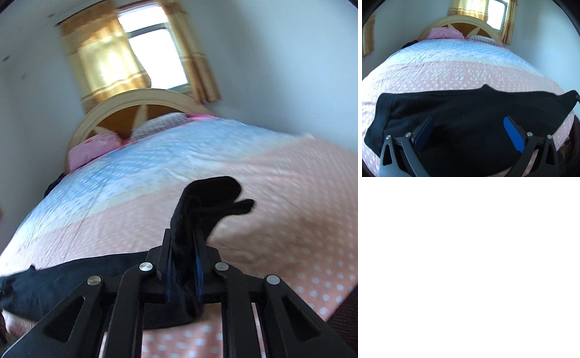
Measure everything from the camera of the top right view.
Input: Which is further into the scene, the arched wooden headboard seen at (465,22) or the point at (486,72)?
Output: the arched wooden headboard seen at (465,22)
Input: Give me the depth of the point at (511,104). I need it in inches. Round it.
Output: 7 inches
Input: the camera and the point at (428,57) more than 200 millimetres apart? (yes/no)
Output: yes
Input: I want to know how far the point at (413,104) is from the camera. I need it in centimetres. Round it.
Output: 12 centimetres
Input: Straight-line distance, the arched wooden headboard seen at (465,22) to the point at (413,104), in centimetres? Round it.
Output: 188 centimetres
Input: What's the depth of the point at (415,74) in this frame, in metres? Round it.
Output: 0.23 metres
